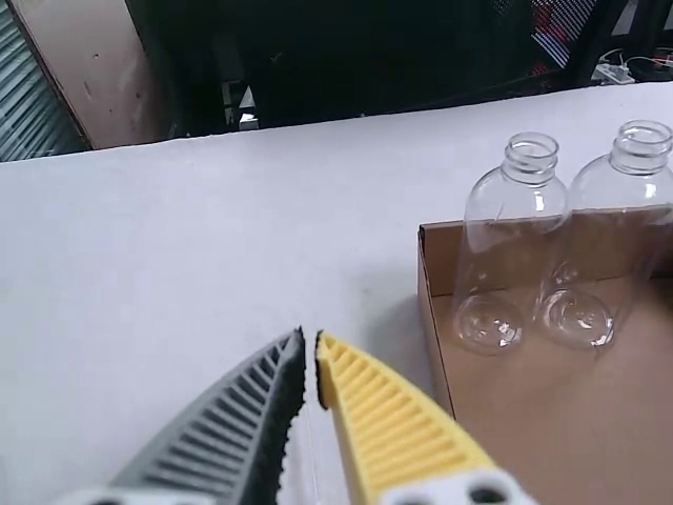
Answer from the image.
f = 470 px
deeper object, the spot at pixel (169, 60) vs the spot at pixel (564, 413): The spot at pixel (169, 60)
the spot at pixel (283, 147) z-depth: 41.8cm
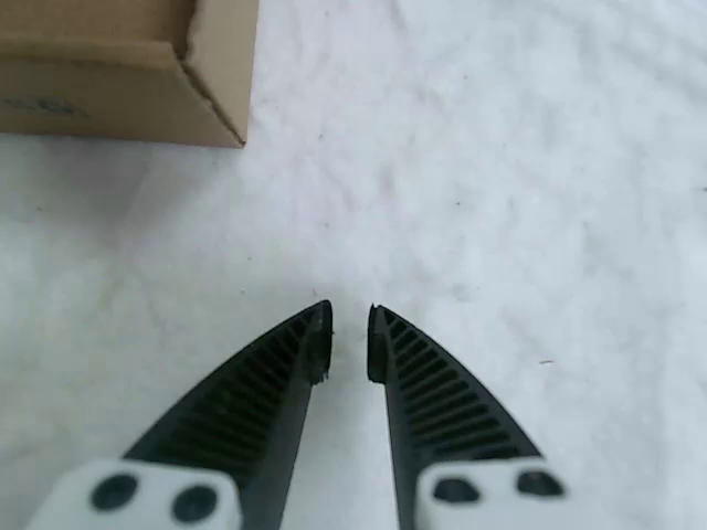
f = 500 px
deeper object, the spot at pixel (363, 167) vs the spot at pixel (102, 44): The spot at pixel (363, 167)
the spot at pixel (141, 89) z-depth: 11.5cm
